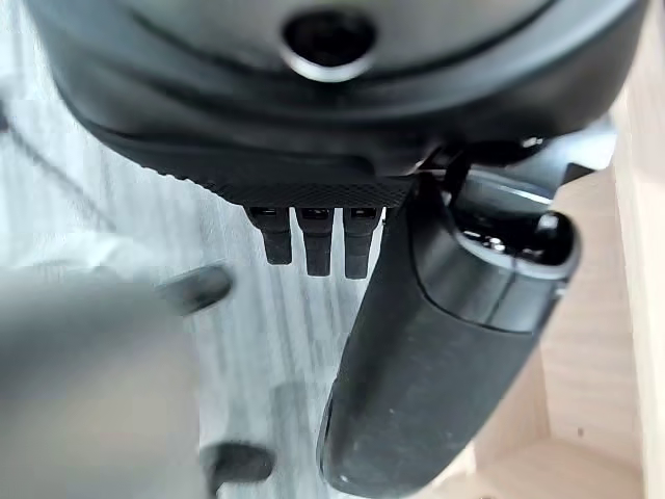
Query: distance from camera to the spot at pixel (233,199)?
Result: 3.9 inches, roughly.
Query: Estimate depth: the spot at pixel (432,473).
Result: I'd estimate 3.1 inches.
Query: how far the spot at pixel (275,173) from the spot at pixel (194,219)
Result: About 21.5 inches, straight-line.
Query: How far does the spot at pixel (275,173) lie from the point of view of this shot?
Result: I'd estimate 2.5 inches.
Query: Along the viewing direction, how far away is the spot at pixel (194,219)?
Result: Maybe 21.5 inches.
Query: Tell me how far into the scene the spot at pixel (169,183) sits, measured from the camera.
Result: About 21.1 inches.
